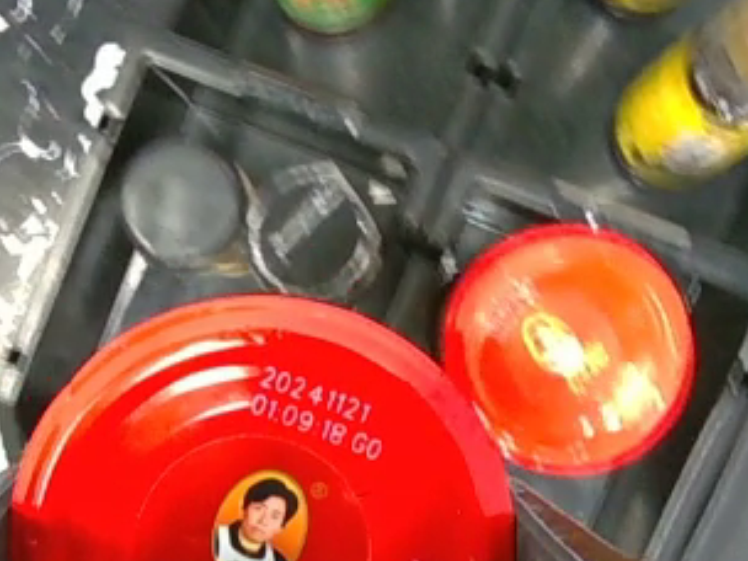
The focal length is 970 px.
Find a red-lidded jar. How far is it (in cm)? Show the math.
Pixel: (264, 520)
Endpoints: (11, 545), (513, 545)
Apparent size = 513 - 11 = 502 px
Actual size ≈ 6.2 cm
Distance = focal length * actual size / apparent size = 970 * 6.2 / 502 = 12.0 cm
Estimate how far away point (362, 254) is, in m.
0.296
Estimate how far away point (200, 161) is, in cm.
30.2
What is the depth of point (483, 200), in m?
0.323
